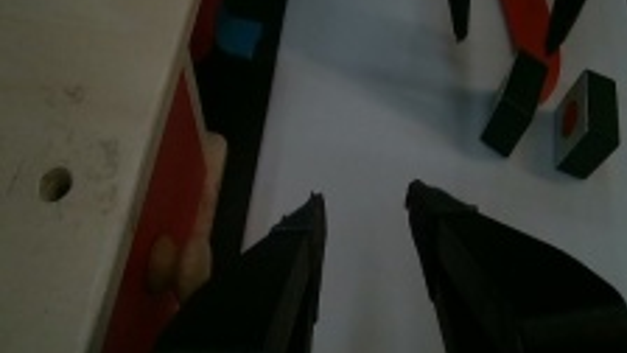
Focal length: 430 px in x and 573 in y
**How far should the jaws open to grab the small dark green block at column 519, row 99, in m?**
approx. 0.018 meters

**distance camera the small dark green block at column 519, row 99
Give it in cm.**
approx. 23.3 centimeters

